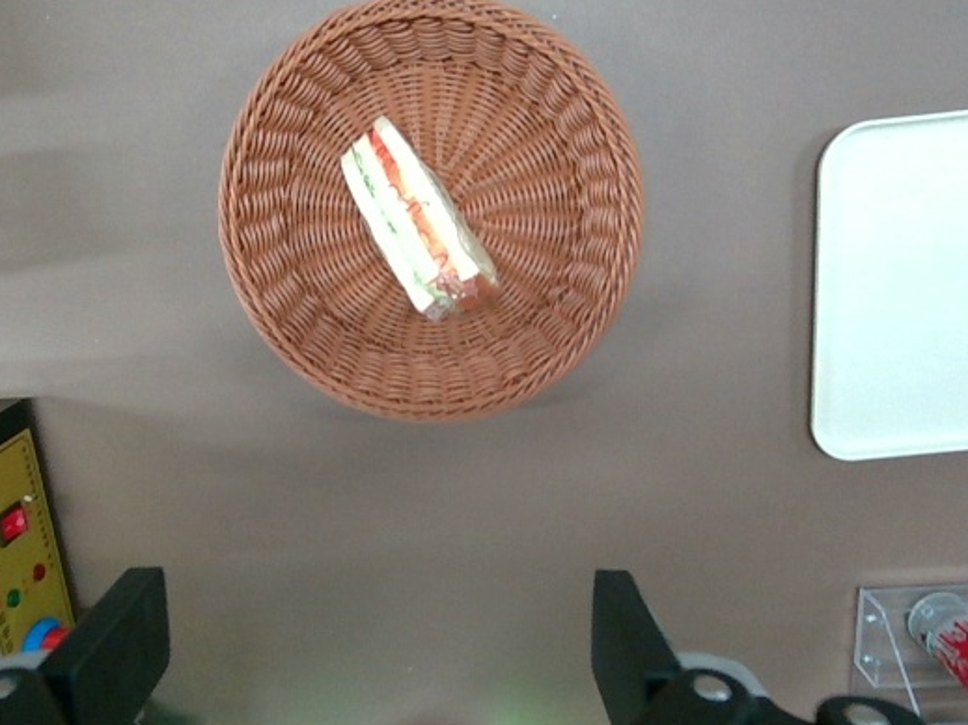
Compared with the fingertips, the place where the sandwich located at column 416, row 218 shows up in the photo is higher.
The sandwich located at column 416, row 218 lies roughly 323 mm from the fingertips.
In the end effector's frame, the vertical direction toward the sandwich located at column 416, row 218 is up.
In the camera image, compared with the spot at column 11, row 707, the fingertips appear higher.
